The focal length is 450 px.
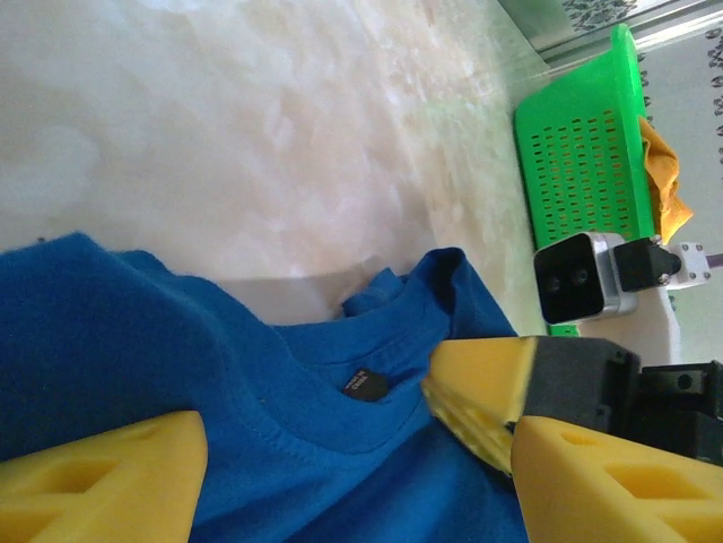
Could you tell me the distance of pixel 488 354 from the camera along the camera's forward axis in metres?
0.17

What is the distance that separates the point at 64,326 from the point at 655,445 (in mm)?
190

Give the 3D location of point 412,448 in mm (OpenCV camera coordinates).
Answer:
(23, 69, 176)

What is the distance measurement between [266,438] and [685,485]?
0.09 meters

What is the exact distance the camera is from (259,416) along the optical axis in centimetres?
11.0

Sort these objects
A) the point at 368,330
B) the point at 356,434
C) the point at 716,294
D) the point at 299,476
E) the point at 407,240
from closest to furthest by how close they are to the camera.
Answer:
1. the point at 299,476
2. the point at 356,434
3. the point at 368,330
4. the point at 407,240
5. the point at 716,294

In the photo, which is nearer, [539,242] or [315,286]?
[315,286]

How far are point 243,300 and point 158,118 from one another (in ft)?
0.20

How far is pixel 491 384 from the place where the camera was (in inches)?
6.53

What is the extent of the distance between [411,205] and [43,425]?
19.8cm

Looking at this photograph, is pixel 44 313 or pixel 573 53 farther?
pixel 573 53

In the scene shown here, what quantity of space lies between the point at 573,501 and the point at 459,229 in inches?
9.33

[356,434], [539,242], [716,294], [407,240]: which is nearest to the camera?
[356,434]

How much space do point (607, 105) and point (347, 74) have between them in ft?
0.84

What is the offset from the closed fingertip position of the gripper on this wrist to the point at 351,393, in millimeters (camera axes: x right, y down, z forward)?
(-2, 7, 64)

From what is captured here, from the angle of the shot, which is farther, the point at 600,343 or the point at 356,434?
the point at 600,343

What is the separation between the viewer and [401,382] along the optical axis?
0.564ft

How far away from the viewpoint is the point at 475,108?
0.34 m

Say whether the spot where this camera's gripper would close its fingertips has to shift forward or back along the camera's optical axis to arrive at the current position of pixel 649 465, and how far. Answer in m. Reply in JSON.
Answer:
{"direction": "back", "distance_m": 0.023}

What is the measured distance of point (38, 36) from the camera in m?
0.10

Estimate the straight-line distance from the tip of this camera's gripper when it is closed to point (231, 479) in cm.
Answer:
3.8

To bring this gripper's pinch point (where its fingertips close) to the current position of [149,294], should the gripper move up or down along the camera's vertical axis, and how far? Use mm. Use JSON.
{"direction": "up", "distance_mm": 30}

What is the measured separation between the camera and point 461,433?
0.19m

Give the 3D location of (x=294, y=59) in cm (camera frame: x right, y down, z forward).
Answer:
(-2.4, -8.7, 17.8)

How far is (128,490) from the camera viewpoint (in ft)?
0.21

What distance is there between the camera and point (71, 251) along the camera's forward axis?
0.09 m

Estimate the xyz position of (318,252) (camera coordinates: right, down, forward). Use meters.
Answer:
(-0.014, -0.009, 0.179)
